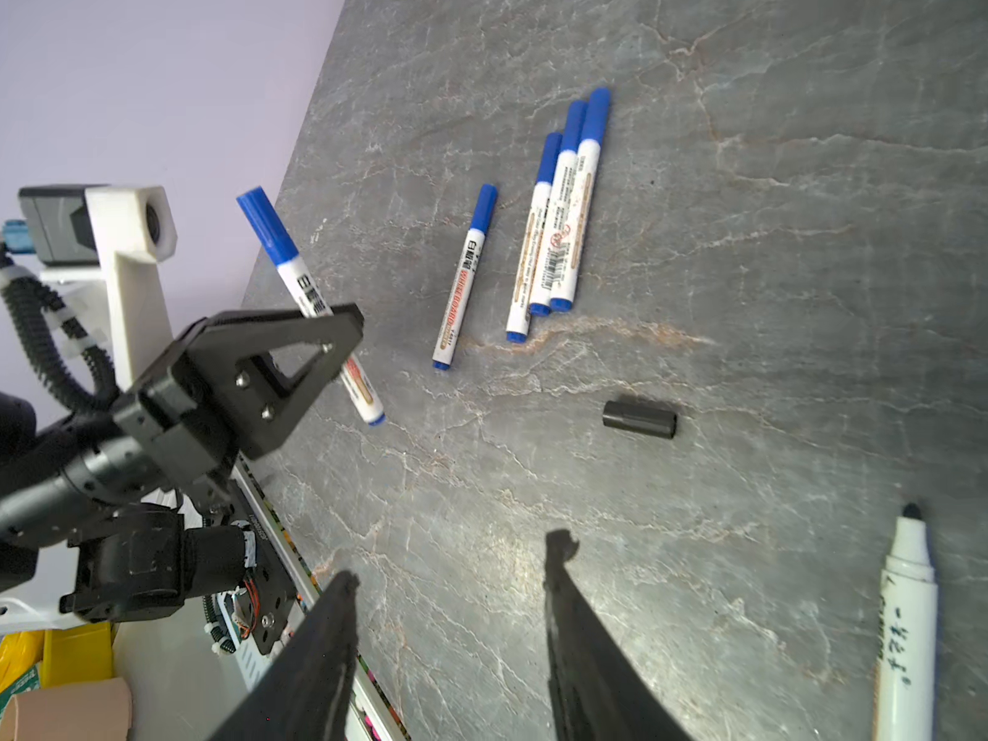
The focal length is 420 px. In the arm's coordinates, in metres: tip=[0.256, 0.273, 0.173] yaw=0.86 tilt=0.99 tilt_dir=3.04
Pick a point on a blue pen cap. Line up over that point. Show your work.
Blue pen cap: pixel (481, 217)
Spot straight below the gripper: (652, 535)
Error right in the picture: about -0.090 m
Error up in the picture: about 0.206 m
Picture right, in the arm's axes = (cos(yaw), sin(yaw)) = (cos(0.86), sin(0.86)) = (0.652, 0.758)
Picture up, in the arm's axes = (-sin(yaw), cos(yaw)) = (-0.758, 0.652)
Move = error right * picture right + error up * picture up = -0.090 * (0.652, 0.758) + 0.206 * (-0.758, 0.652) = (-0.215, 0.066) m
Goal = tip + move = (0.256, 0.273) + (-0.215, 0.066) = (0.041, 0.339) m
Length of the move = sqrt((-0.215)^2 + 0.066^2) = 0.225 m
Lined up before moving (within 0.02 m)? 0.225 >= 0.02, so no
